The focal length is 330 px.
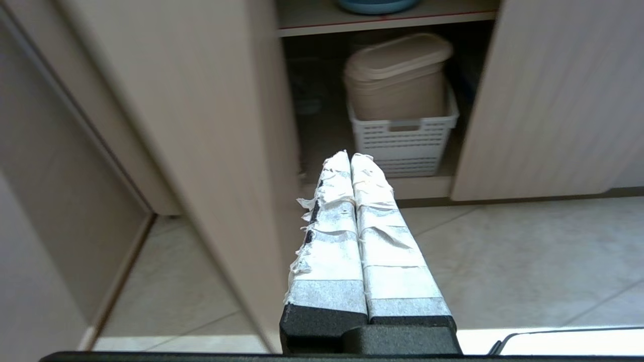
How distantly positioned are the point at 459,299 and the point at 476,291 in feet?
0.162

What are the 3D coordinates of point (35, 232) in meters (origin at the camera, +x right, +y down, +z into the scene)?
(-0.542, 0.089, 0.605)

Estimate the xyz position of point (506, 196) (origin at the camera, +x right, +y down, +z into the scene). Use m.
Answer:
(0.495, 0.031, 0.878)

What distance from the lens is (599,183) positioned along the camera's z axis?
0.840 meters

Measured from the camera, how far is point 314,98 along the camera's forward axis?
123.9cm

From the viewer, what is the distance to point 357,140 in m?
0.849

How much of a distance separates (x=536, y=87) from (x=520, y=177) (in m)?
0.265

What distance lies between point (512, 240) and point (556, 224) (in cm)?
13.4

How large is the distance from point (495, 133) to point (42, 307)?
3.264 ft

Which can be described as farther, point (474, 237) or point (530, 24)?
point (474, 237)

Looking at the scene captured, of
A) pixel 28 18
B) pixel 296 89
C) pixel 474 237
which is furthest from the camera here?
pixel 296 89

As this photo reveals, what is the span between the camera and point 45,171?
63.2 cm

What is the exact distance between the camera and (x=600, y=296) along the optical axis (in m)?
0.723

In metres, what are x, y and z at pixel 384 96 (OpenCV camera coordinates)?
(0.143, -0.208, 0.770)

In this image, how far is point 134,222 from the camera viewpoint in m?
0.912

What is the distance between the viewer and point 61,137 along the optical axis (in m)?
0.679

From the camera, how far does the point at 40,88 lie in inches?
25.01

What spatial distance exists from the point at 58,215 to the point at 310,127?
735 millimetres

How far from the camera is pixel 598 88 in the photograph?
2.135 ft

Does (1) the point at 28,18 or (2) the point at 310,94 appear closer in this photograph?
(1) the point at 28,18

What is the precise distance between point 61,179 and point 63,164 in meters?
0.033

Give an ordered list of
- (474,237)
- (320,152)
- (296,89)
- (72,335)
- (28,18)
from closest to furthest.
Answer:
1. (28,18)
2. (72,335)
3. (474,237)
4. (320,152)
5. (296,89)

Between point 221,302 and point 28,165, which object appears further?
point 221,302
